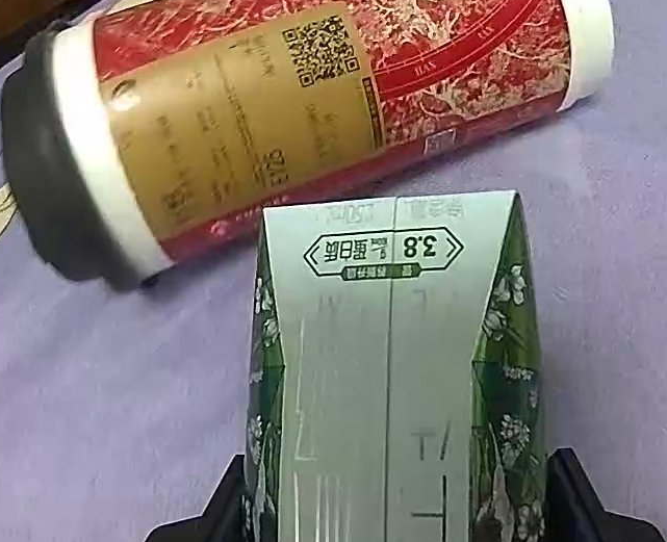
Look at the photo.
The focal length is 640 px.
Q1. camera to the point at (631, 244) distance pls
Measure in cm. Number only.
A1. 17.9

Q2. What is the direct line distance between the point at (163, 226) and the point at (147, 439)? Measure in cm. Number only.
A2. 6.3

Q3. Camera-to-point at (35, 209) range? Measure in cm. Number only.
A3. 16.8

